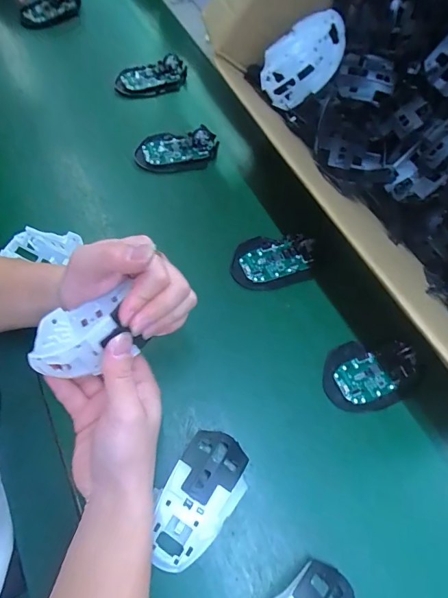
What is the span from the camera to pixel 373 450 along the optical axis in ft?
1.315

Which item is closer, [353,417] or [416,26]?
[353,417]

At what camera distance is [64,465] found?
1.208ft

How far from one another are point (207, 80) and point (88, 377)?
21.33 inches

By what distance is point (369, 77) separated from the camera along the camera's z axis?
0.449m

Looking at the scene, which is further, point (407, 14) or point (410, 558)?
point (407, 14)

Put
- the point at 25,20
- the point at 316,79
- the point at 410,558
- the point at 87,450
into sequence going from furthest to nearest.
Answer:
the point at 25,20 > the point at 316,79 > the point at 410,558 > the point at 87,450

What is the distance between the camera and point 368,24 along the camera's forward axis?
0.460 metres

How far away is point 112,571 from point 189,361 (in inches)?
8.13

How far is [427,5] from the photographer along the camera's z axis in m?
0.433

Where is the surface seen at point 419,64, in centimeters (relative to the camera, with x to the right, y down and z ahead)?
(20.9, -25.1, 42.1)

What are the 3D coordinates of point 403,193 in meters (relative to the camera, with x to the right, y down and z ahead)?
(0.200, -0.118, 0.438)

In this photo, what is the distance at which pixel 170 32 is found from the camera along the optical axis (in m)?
0.737

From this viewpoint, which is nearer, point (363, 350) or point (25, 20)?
point (363, 350)

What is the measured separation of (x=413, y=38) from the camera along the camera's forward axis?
44.2cm

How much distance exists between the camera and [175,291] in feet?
1.028

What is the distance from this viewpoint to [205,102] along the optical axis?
628 millimetres

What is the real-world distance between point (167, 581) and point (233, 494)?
0.088 meters

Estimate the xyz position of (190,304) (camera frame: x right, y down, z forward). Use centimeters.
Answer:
(-2.9, 0.5, 33.8)

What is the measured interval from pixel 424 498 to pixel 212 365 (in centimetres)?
25.1

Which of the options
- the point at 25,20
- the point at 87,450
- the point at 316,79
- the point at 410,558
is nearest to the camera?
the point at 87,450

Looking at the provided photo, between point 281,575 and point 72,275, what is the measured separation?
30.9cm

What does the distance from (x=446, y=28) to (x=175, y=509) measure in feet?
1.751
